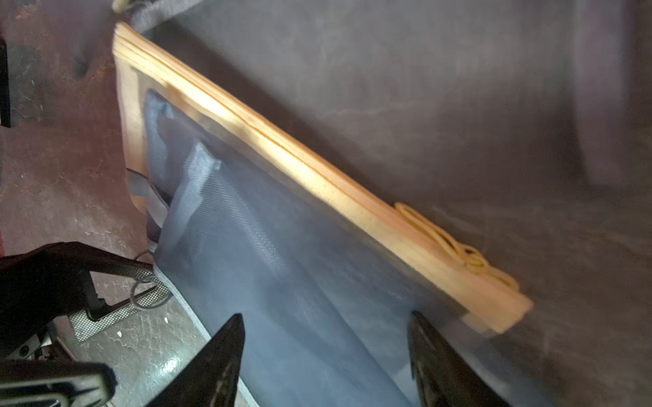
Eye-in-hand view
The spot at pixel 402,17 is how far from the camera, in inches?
3.4
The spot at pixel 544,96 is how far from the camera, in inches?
2.9
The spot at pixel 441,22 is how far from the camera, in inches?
3.2
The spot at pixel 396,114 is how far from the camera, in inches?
3.7
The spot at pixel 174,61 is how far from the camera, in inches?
4.4
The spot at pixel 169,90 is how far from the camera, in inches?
4.5
